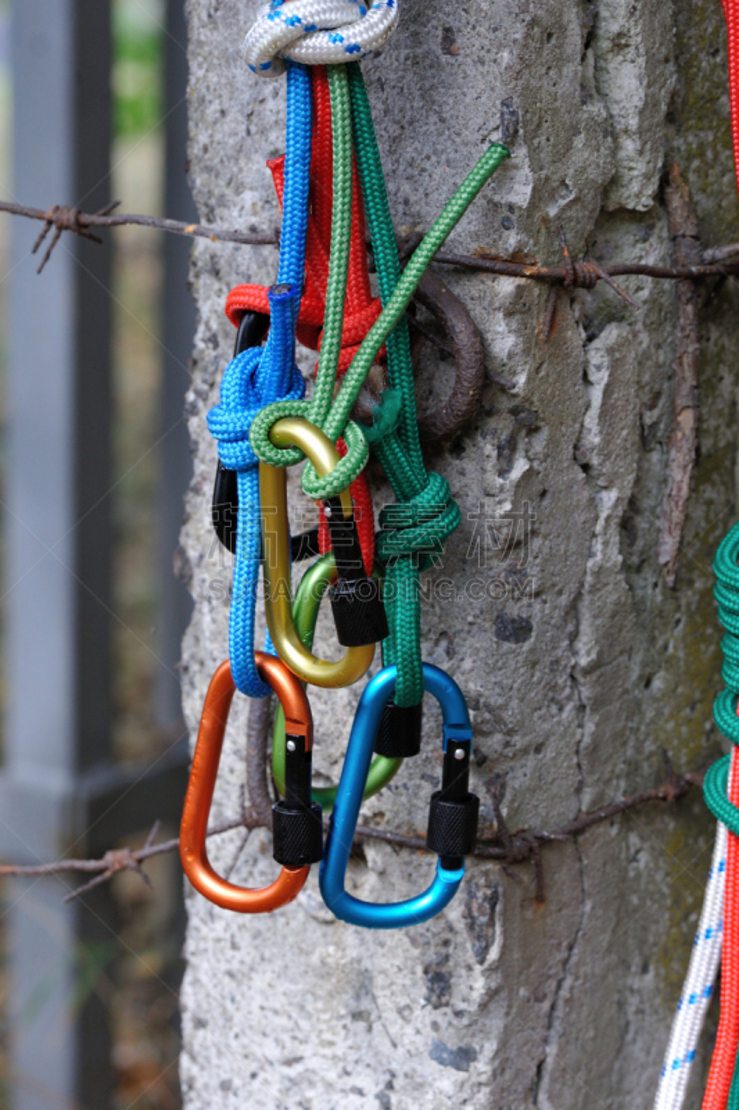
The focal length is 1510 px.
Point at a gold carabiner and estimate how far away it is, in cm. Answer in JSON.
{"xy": [282, 558], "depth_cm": 43.8}
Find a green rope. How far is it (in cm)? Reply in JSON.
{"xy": [398, 403], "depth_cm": 45.0}
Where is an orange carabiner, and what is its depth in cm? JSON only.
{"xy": [208, 781], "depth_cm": 46.6}
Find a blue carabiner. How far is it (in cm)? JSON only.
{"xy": [441, 810], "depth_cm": 45.2}
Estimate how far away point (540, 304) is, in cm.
47.1
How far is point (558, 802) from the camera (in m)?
0.509
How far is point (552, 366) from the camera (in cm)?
47.8
